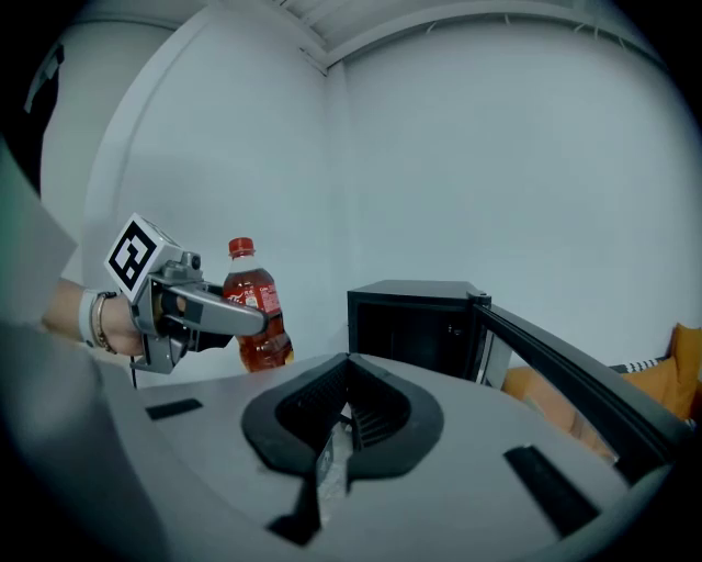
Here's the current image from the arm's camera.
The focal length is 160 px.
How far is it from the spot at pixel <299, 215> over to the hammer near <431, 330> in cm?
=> hammer not found
